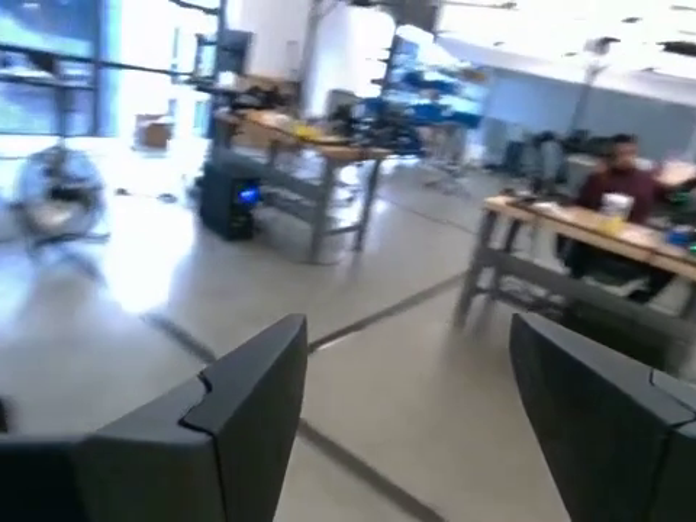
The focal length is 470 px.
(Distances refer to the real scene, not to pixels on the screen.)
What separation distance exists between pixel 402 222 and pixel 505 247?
6.905ft

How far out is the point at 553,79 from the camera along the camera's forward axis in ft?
15.413

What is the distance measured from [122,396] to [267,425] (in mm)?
2169

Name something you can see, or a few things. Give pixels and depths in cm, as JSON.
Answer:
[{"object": "person", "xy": [615, 183], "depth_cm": 290.5}]

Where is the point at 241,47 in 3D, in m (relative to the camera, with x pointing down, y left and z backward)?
(-1.848, 0.914, -4.118)

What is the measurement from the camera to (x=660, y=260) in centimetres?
230.9

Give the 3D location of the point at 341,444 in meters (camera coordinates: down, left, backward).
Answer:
(0.756, 0.024, -1.955)

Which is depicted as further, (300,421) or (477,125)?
(477,125)

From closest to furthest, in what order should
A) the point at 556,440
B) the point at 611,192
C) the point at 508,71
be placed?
the point at 556,440, the point at 611,192, the point at 508,71

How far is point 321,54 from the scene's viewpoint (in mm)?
4616

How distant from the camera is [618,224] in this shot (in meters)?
2.554

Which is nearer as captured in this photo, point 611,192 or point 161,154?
point 611,192

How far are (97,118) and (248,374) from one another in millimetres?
5416

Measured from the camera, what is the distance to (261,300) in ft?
9.684

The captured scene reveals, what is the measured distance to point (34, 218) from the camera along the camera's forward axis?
9.957ft

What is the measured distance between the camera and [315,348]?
101.24 inches

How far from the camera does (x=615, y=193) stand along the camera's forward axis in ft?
8.609

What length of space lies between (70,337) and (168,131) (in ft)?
10.628
